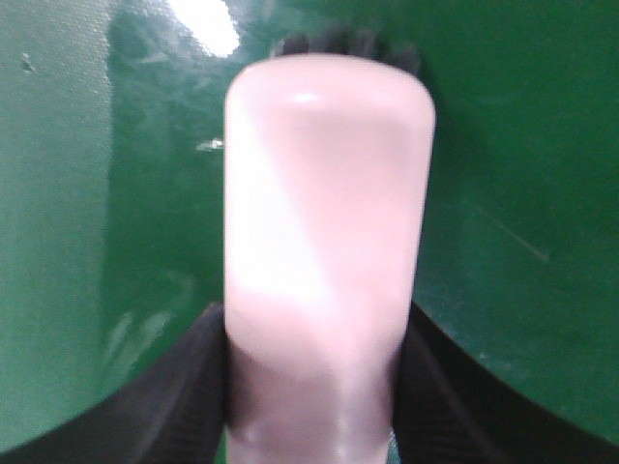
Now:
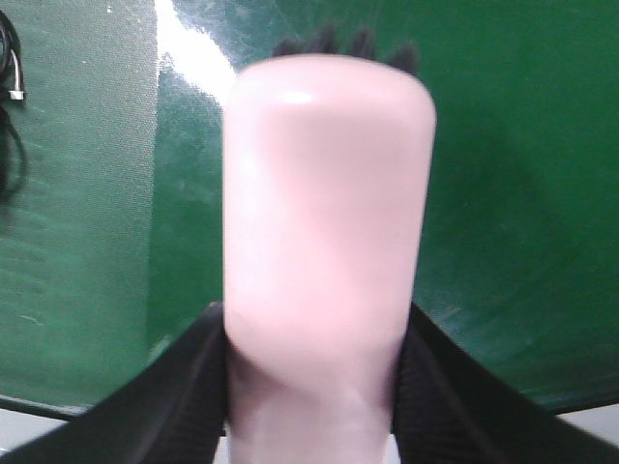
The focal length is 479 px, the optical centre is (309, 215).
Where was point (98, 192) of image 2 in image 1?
[15, 327]
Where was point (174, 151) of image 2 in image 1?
[134, 285]
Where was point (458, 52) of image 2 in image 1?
[598, 199]
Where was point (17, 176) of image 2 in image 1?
out of view
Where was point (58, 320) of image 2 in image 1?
out of view
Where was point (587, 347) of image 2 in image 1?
out of view
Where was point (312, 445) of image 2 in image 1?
moved
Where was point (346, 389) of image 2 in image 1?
on the gripper
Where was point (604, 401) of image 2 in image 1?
out of view
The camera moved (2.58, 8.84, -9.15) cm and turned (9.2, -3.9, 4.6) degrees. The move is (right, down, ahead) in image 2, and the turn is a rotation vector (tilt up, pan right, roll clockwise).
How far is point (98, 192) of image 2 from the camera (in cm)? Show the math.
Same point in image 1: (15, 327)
Lens distortion: small
Without the rotation = (15, 327) rotated by (-9.2, 3.9, -4.6) degrees = (57, 429)
Parallax in y = 429 - 192 = 237 px
Pixels from centre = 429 - 215 = 214 px
Depth = (focal length * move down - pixels from centre * move ahead) / parallax = (479 * 8.84 - 214 * (-9.15)) / 237 = (4234.36 - (-1958.1)) / 237 = 6192.46 / 237 = 26.1 cm
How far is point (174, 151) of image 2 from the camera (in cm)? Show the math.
Same point in image 1: (134, 285)
Lens distortion: small
Without the rotation = (134, 285) rotated by (-9.2, 3.9, -4.6) degrees = (173, 377)
Parallax in y = 377 - 151 = 226 px
Pixels from centre = 377 - 215 = 162 px
Depth = (focal length * move down - pixels from centre * move ahead) / parallax = (479 * 8.84 - 162 * (-9.15)) / 226 = (4234.36 - (-1482.3)) / 226 = 5716.66 / 226 = 25.3 cm
